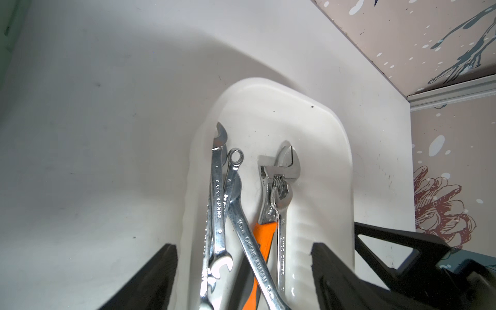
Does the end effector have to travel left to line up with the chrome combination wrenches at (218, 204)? yes
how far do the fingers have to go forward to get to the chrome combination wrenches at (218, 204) approximately 5.8 cm
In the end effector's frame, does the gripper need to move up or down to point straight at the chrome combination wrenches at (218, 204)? down
